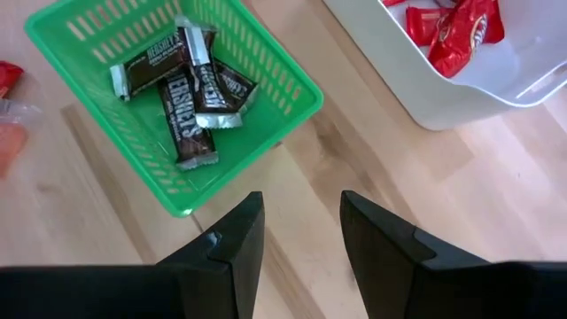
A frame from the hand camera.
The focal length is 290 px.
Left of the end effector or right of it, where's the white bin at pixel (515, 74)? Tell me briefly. right
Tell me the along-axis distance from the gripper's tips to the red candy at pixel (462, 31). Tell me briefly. It's 0.151 m.
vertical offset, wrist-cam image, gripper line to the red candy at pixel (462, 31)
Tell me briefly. A correction of 0.070 m up.
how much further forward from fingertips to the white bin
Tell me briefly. About 0.152 m along the axis.
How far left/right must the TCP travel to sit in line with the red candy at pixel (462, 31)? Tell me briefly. Should be 0.131 m to the right.
